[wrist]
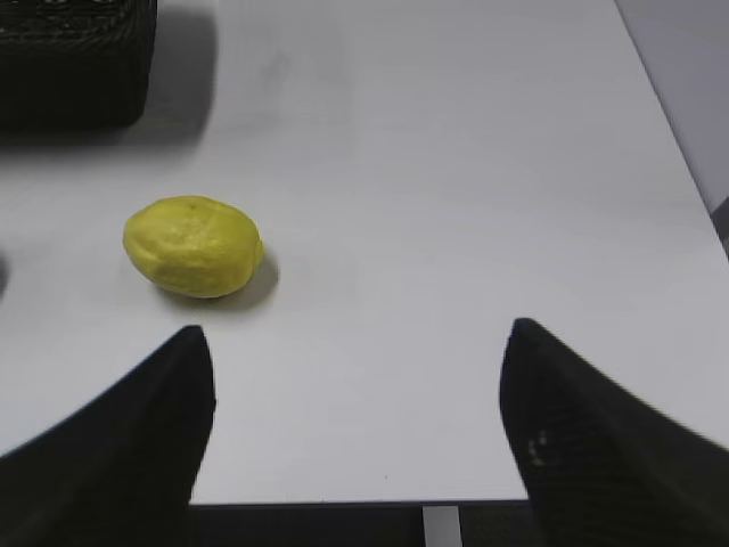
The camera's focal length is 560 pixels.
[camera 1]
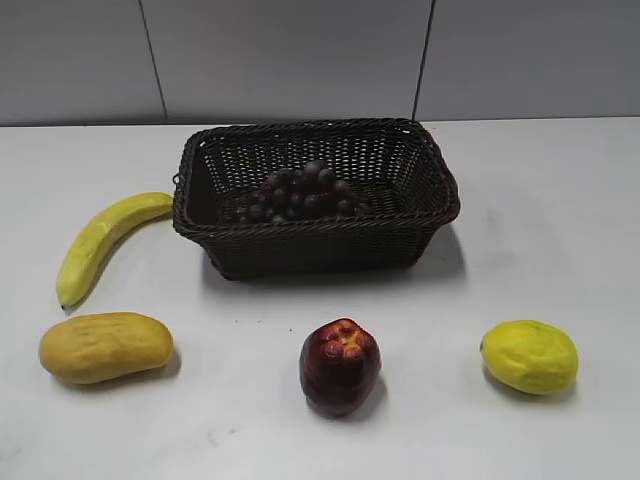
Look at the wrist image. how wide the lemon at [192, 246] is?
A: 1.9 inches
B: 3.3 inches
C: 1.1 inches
B
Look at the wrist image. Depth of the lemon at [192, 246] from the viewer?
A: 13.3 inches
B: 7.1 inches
A
